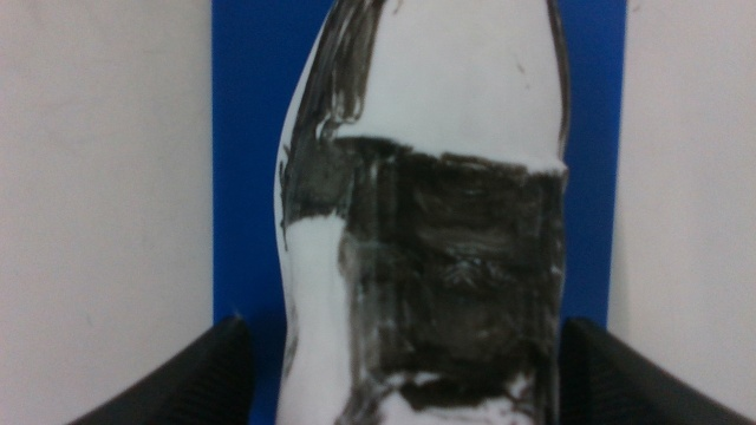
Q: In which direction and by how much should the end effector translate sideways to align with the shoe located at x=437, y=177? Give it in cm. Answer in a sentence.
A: The lateral shift required before the jaws line up with the shoe located at x=437, y=177 is 0.3 cm right.
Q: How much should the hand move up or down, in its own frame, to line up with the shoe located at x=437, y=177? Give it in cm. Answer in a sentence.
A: To line the gripper up with the shoe located at x=437, y=177 in its own frame, it must move 4.6 cm up.
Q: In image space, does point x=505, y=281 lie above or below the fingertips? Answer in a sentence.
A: In the image, point x=505, y=281 is above the fingertips.
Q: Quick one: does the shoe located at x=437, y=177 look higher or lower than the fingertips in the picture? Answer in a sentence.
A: In the picture, the shoe located at x=437, y=177 appears higher than the fingertips.
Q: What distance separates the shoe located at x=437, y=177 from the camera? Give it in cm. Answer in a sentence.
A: The z-distance from the camera to the shoe located at x=437, y=177 is 8.6 cm.
